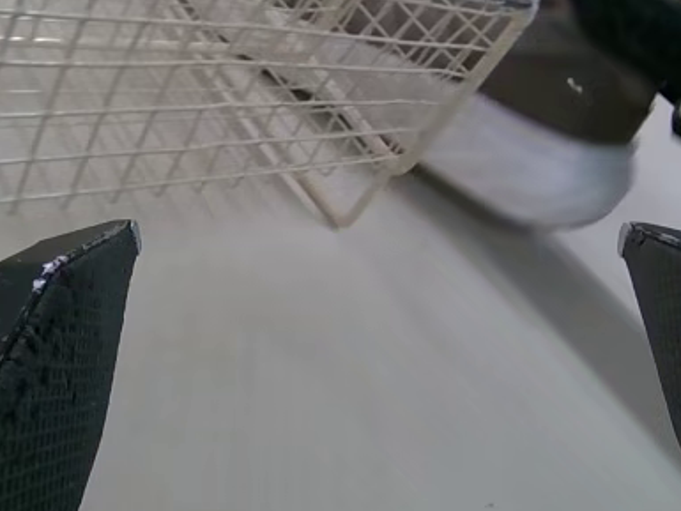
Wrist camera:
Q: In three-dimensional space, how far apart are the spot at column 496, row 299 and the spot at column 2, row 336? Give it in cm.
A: 23.0
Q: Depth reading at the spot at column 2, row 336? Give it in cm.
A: 6.5
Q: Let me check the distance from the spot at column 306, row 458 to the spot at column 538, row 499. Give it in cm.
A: 7.7
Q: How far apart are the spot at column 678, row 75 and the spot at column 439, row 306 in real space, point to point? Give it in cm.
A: 12.2
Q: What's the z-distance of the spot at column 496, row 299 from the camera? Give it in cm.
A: 27.6
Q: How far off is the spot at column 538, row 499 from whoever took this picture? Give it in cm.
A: 21.4
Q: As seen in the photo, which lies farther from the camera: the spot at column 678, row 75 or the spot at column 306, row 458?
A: spot at column 678, row 75
